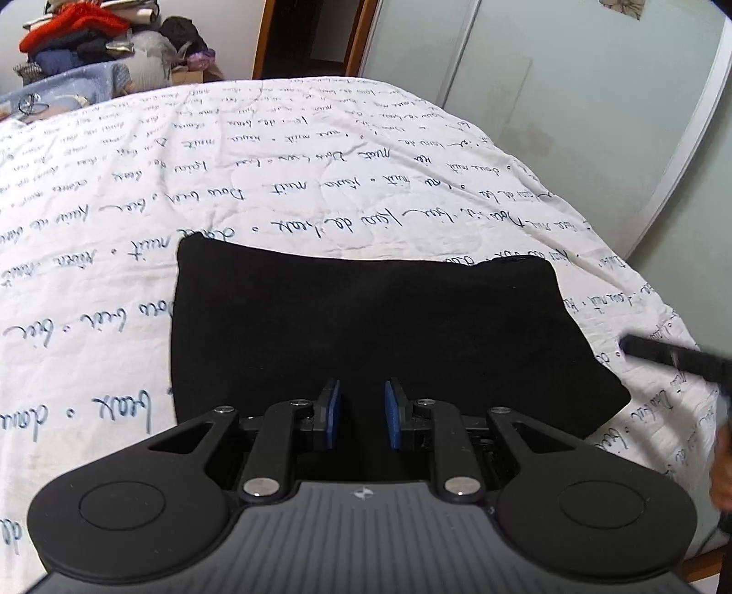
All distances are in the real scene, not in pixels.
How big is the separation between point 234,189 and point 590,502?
33.5cm

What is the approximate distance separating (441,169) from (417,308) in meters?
0.273

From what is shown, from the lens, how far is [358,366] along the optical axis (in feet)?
0.567

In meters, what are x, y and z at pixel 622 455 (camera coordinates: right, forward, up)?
(0.194, 0.183, -0.113)

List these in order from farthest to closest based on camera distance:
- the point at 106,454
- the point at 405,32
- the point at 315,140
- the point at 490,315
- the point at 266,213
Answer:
1. the point at 405,32
2. the point at 315,140
3. the point at 266,213
4. the point at 490,315
5. the point at 106,454

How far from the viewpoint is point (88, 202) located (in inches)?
9.47

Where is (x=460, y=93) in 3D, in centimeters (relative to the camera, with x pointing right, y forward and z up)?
(29.6, 88.3, 65.1)

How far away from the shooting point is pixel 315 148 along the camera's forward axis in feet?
1.263

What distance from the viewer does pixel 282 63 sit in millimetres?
2754

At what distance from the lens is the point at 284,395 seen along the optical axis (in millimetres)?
156

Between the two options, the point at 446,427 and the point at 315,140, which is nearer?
the point at 446,427

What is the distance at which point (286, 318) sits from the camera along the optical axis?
0.182m

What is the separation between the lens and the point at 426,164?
40.3 cm

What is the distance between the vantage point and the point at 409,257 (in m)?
0.283

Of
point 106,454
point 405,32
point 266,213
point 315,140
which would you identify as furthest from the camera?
point 405,32

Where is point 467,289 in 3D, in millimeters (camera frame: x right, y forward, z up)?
(68, 217, 10)

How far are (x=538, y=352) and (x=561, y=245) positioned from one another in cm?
21.8

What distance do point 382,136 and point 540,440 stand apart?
1.470 feet

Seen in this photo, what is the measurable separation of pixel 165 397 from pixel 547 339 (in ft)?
0.766

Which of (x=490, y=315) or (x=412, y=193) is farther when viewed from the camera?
(x=412, y=193)

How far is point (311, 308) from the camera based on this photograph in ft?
0.620

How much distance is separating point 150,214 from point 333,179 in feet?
0.612

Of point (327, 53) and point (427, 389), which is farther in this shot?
point (327, 53)
